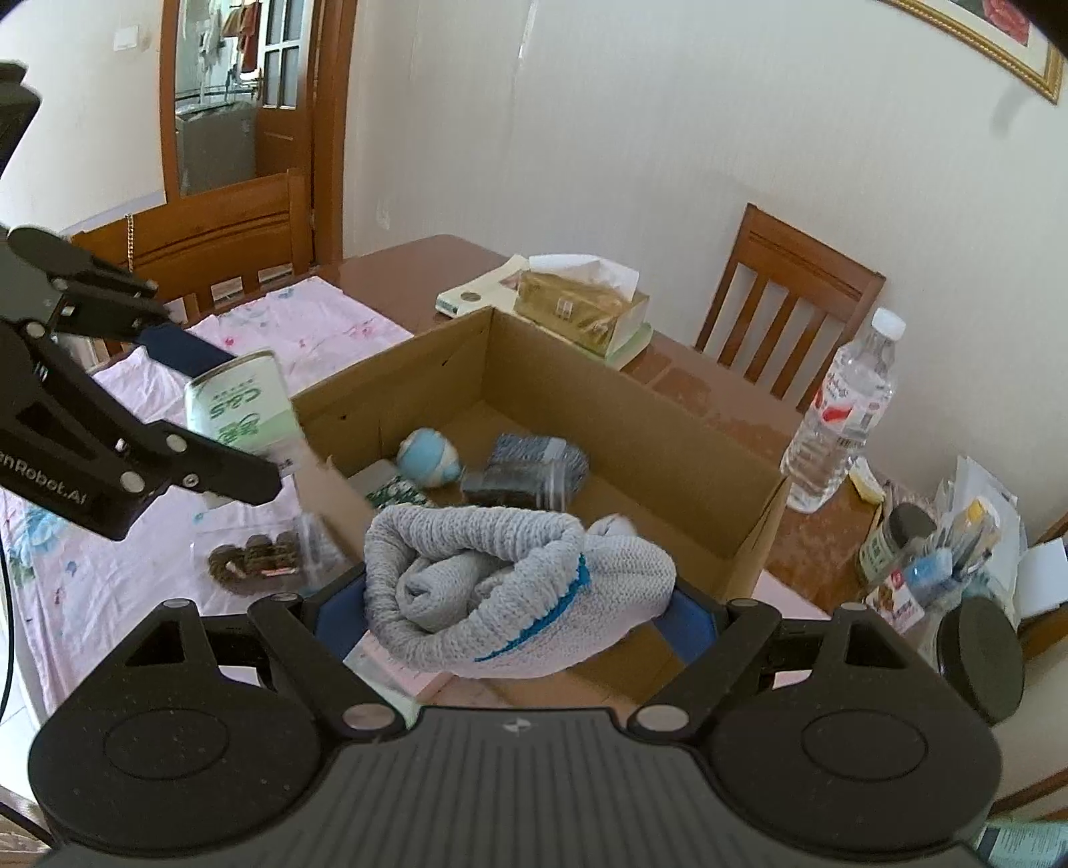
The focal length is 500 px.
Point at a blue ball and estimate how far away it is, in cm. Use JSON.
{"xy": [429, 456], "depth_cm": 37.3}
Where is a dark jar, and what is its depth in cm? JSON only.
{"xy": [528, 471], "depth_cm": 37.2}
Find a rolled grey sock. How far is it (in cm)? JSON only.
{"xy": [508, 588], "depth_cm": 10.4}
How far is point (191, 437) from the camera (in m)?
0.13
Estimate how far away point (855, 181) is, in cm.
83.0
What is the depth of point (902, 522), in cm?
35.7
